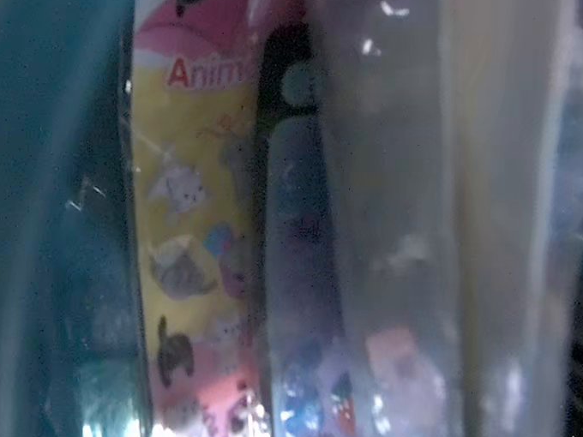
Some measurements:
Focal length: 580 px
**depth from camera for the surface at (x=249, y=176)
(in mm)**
The surface at (x=249, y=176) sits about 124 mm away.

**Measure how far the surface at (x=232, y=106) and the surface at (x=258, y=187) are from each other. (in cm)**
About 1.7 cm.

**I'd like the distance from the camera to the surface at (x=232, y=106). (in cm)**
I'd estimate 12.0 cm.

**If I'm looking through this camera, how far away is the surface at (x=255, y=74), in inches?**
Close to 4.7 in.

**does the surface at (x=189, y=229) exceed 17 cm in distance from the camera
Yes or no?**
no

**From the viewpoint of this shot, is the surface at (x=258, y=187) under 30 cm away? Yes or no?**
yes

